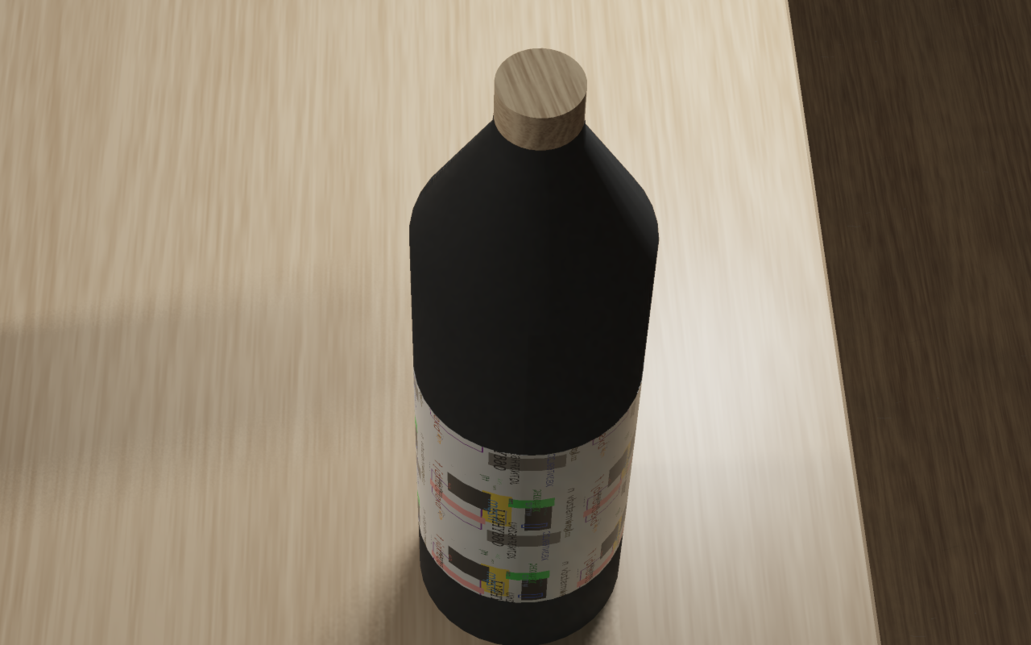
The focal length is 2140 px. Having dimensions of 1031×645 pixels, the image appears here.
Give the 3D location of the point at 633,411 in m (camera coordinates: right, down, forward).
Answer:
(0.045, 0.034, 0.814)

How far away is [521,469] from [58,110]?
0.40 m

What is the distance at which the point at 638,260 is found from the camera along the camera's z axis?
73.7cm

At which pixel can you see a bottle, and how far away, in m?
(528, 360), 0.741 m

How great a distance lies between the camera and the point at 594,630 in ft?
3.03

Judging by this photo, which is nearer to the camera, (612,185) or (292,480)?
(612,185)

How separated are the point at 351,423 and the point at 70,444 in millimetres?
127

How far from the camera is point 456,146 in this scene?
107.7cm

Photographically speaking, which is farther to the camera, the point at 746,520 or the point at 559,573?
the point at 746,520

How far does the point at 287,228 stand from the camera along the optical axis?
1.04 m

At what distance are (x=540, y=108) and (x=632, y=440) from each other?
197mm

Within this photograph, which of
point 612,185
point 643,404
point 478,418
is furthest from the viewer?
point 643,404

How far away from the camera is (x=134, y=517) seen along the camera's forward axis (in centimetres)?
95.0

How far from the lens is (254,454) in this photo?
3.184 feet

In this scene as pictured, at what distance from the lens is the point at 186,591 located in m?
0.93

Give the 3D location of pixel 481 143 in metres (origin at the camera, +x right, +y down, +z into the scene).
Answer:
(-0.011, -0.060, 0.715)

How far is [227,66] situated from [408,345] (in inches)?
7.85

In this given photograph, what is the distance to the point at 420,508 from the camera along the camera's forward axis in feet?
2.91
